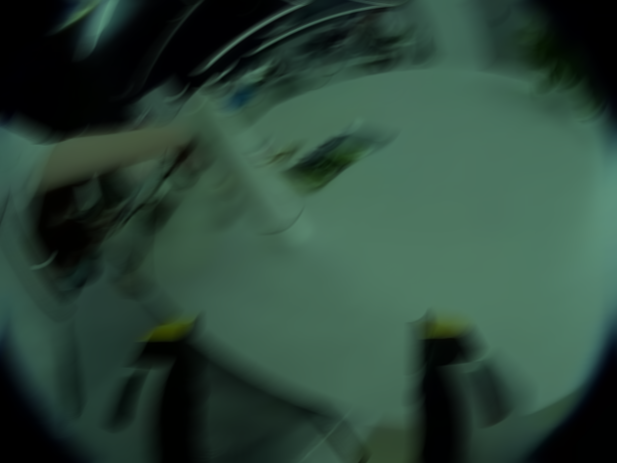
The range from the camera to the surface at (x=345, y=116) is 43.8 centimetres.
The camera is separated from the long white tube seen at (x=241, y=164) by 15.7 centimetres.
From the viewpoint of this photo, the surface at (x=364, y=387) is 11.1 centimetres away.
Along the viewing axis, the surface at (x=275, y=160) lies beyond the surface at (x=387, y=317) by 28.5 centimetres.
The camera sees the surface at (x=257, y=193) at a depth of 18.0 centimetres.
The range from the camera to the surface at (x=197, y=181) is 67.2 centimetres.
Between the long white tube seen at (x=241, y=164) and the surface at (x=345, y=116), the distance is 39.2 centimetres.
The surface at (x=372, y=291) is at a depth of 16.0 centimetres.
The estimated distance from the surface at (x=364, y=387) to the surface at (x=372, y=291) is 8.1 centimetres.
